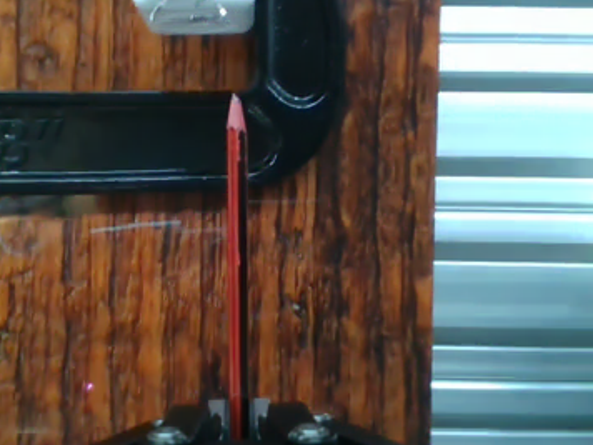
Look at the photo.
Depth to the spot at pixel (380,319), please.

roughly 357 mm

Depth to the black c-clamp at (17,140), please.

roughly 333 mm

Depth to the spot at pixel (428,269), please.

roughly 358 mm

Depth to the spot at pixel (112,60), please.

roughly 347 mm

Depth to the spot at pixel (552,40), please.

roughly 360 mm

Depth to the spot at pixel (20,214), please.

roughly 345 mm

